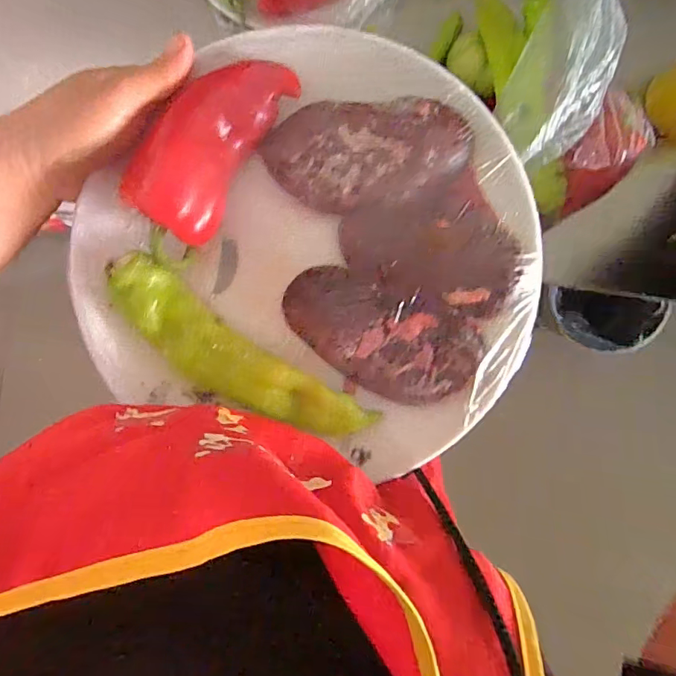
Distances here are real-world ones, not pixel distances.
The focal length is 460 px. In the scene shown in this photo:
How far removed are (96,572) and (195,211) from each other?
17.1 cm

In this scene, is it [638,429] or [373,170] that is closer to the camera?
[373,170]

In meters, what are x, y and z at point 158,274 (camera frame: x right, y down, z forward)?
(-0.106, -0.038, 0.256)

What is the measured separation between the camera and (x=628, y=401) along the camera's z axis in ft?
2.025

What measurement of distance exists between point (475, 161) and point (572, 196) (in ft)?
0.715

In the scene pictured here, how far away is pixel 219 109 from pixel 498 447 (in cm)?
67.7

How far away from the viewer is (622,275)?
0.610 m

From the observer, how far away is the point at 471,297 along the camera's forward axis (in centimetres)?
27.1

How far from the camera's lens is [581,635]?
0.623 m

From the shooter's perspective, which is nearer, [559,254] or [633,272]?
[633,272]

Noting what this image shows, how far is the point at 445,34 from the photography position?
1.514 feet

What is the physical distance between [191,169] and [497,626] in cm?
24.8

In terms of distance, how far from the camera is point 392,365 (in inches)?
10.86

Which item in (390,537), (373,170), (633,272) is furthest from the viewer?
(633,272)

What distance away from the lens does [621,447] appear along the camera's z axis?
2.036 ft

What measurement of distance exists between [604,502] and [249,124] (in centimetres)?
62.1

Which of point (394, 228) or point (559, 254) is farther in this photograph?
point (559, 254)

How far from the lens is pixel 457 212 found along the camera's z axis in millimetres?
267

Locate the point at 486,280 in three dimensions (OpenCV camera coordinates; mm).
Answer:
(83, -35, 272)

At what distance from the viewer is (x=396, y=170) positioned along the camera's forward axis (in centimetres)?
25.9

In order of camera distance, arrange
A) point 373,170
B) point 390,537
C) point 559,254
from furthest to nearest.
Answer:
1. point 559,254
2. point 373,170
3. point 390,537

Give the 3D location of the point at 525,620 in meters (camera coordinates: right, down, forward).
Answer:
(0.078, 0.119, 0.222)
